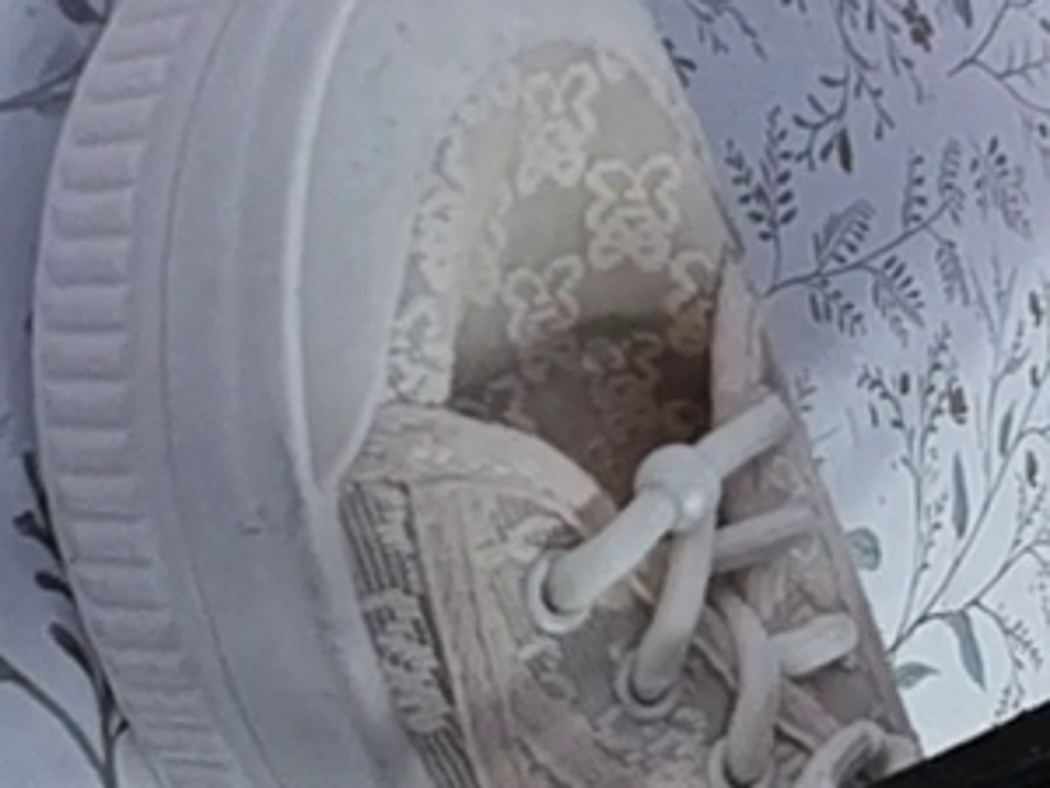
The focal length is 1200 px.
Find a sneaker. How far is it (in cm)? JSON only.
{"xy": [474, 607], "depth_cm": 11.6}
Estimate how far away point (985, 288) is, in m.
0.348
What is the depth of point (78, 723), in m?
0.129
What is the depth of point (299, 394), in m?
0.111
